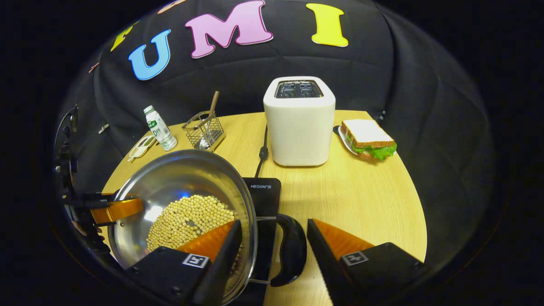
the point at (284, 188) camera depth = 10.8 in
straight-line distance the pot at (180, 182) to the beans at (189, 219) = 3.1 in
depth at the white toaster at (299, 122) = 8.9 in
spatial distance the cooktop at (265, 196) to the point at (384, 124) = 31.9 in
the cooktop at (265, 196) distance to camera = 8.5 in
